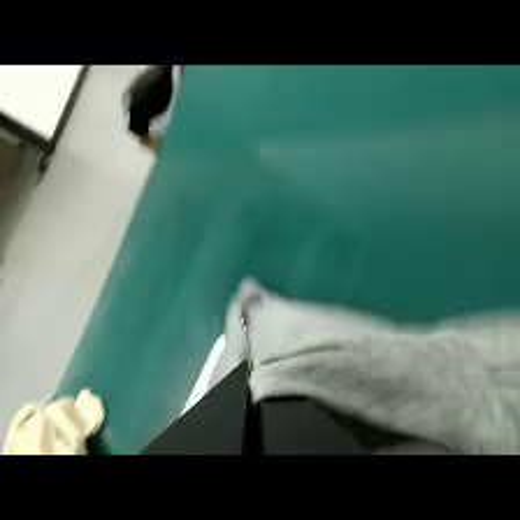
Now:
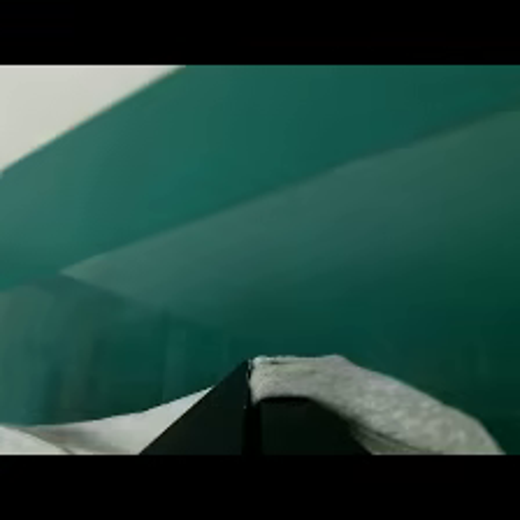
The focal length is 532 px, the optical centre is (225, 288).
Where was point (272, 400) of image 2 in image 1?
on the gripper
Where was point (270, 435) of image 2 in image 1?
on the gripper
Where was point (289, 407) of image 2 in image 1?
on the gripper
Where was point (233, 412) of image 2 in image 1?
on the gripper
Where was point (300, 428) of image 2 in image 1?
on the gripper
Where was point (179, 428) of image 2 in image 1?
on the gripper
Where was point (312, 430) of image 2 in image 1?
on the gripper
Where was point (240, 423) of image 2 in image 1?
on the gripper
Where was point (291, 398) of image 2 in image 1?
on the gripper
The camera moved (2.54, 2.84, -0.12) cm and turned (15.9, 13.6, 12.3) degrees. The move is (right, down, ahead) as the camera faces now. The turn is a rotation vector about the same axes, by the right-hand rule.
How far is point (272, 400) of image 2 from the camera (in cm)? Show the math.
In image 1: it moves with the camera, so can't triangulate
Estimated depth ~ 15.9 cm
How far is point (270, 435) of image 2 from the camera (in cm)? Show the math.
In image 1: it moves with the camera, so can't triangulate
Estimated depth ~ 13.5 cm
